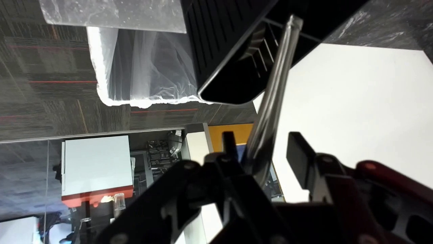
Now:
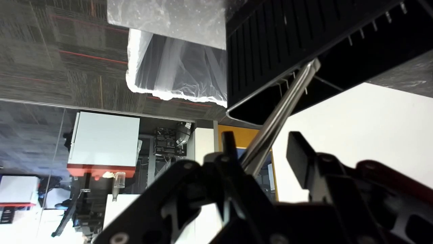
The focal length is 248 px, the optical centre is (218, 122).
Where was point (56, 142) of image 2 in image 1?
[46, 177]
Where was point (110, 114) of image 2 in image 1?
[96, 136]
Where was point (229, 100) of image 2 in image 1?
[198, 80]
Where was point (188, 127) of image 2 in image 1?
[178, 135]
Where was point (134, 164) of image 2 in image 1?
[131, 183]
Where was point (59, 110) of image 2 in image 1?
[43, 144]
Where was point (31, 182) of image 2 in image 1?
[30, 223]
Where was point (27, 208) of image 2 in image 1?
out of view
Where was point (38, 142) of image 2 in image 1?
[28, 180]
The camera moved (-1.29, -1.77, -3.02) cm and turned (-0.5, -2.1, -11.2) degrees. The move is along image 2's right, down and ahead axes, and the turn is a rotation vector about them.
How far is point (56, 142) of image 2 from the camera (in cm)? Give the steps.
Match in image 1: (46, 177)
Lens distortion: small
With the camera's turn undone = (46, 177) rotated by (0.5, 2.1, 11.2) degrees = (52, 141)
Disparity in x = 52 - 56 = -4 px, too small to triangulate
Estimated depth ≈ 331.2 cm
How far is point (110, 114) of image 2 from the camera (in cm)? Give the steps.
Match in image 1: (96, 136)
Lens distortion: small
With the camera's turn undone = (96, 136) rotated by (0.5, 2.1, 11.2) degrees = (107, 111)
Disparity in x = 107 - 110 = -3 px, too small to triangulate
Estimated depth ≈ 254.3 cm
